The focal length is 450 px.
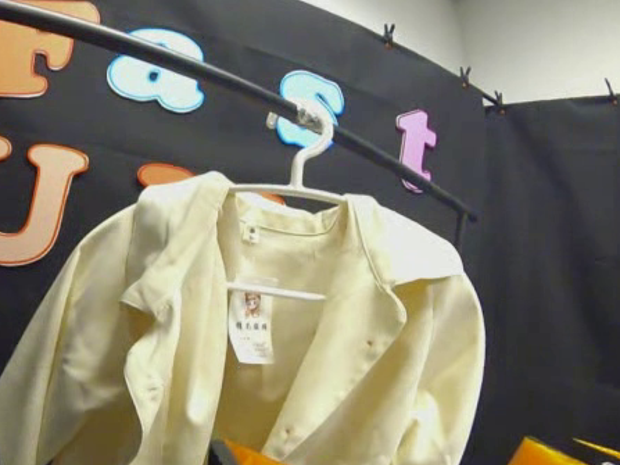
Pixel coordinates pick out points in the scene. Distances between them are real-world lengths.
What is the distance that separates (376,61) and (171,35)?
2.035 feet

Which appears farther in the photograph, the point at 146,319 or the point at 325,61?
the point at 325,61

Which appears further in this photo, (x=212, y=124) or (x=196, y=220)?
(x=212, y=124)

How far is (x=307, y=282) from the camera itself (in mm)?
401

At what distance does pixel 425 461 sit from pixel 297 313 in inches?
8.08

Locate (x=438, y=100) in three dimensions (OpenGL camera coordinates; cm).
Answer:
(43.8, 43.6, -129.3)

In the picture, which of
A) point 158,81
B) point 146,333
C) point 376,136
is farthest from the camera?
point 376,136

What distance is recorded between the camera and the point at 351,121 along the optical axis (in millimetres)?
1178

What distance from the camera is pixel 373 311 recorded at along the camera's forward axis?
1.117ft

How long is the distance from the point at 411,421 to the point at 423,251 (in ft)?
0.53

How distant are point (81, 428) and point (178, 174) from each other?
0.70m

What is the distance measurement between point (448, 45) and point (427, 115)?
656 mm

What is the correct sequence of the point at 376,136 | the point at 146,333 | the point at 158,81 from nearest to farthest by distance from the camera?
the point at 146,333, the point at 158,81, the point at 376,136

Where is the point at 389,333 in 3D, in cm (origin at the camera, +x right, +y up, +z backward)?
(6.6, -8.3, -33.3)

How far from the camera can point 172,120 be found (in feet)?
3.08

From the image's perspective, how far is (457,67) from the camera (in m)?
1.62

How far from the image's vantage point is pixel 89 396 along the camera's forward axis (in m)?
0.33

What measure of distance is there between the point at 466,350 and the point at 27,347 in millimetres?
430

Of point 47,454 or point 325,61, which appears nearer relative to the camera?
point 47,454

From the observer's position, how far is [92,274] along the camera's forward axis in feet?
1.21

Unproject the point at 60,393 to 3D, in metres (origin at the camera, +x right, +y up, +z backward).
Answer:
(-0.213, -0.171, -0.331)

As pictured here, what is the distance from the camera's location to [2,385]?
0.35m

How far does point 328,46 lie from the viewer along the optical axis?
1.22 metres
